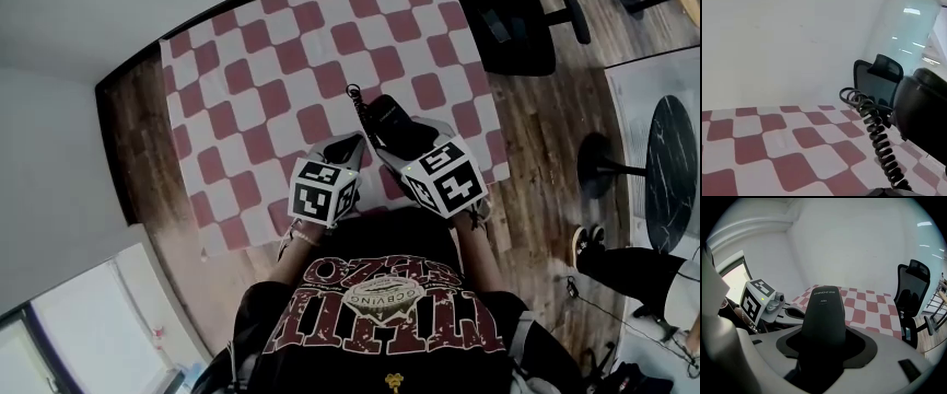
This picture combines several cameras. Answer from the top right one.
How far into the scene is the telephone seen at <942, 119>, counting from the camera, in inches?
2.3in
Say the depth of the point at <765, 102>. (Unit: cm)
99.3cm
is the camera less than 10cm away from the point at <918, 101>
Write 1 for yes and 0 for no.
1
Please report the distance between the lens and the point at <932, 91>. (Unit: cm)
6.2cm
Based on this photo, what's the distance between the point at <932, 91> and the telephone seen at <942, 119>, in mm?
21mm
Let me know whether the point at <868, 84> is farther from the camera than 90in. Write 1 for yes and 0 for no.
0
